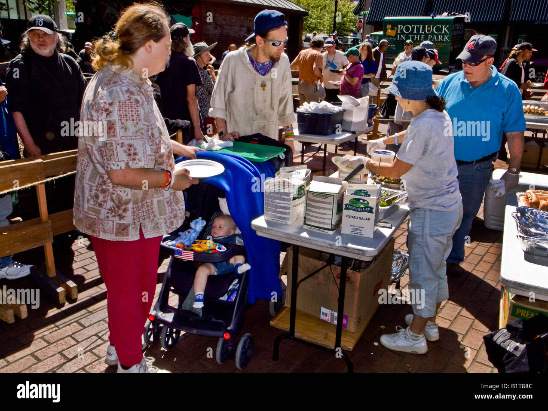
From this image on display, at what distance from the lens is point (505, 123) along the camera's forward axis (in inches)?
146

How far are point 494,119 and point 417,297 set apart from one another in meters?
1.80

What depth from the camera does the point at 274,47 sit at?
3.61m

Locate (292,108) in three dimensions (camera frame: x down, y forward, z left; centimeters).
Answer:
(-98, 425, -19)

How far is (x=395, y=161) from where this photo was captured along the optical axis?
2.69 meters

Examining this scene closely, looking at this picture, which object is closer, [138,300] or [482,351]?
[138,300]

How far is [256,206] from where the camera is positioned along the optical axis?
2.95 m

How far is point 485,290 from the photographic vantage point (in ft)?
13.1

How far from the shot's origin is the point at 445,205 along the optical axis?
2780 mm

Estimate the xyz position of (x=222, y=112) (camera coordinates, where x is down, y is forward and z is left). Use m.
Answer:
(-0.86, 3.94, 0.48)

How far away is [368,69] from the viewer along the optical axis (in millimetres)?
10114

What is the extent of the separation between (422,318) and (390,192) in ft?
3.07

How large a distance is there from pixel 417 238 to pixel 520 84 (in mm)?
6908

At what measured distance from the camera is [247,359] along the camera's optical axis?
2.96m

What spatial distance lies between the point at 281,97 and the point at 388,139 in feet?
4.21

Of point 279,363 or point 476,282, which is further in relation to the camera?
point 476,282

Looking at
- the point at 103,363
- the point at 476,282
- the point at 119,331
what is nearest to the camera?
the point at 119,331

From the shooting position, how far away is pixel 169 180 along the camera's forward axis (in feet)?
7.39

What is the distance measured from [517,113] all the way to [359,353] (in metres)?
2.43

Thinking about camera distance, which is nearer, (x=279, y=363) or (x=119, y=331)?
(x=119, y=331)

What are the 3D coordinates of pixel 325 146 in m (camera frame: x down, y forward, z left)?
(-0.85, 6.10, -0.74)

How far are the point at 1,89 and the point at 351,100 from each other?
4028mm

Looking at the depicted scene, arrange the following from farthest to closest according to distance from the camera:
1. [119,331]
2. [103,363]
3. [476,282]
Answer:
[476,282], [103,363], [119,331]
